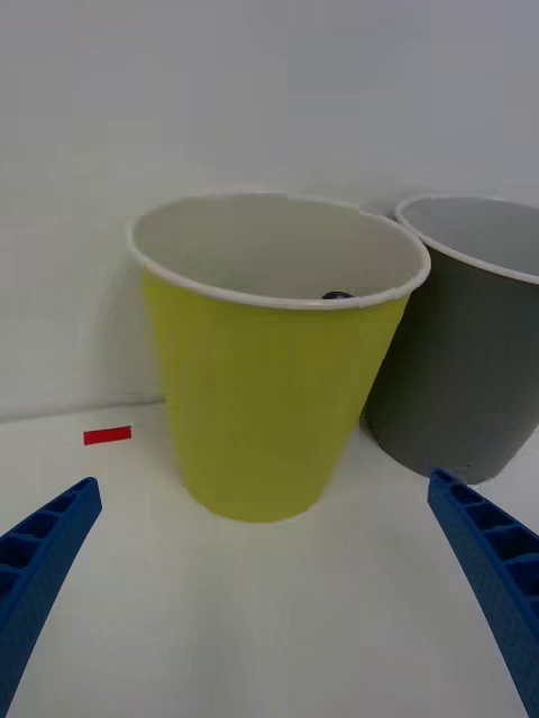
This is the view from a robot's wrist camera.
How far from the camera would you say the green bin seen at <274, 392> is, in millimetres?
About 283 millimeters
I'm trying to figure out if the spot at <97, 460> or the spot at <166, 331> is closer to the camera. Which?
The spot at <166, 331>
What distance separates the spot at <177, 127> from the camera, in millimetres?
About 331 millimeters
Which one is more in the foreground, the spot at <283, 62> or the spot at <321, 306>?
The spot at <321, 306>
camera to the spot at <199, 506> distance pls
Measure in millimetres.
About 396 millimeters
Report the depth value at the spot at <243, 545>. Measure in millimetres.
About 368 millimeters
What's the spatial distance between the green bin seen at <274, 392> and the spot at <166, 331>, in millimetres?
About 78 millimeters
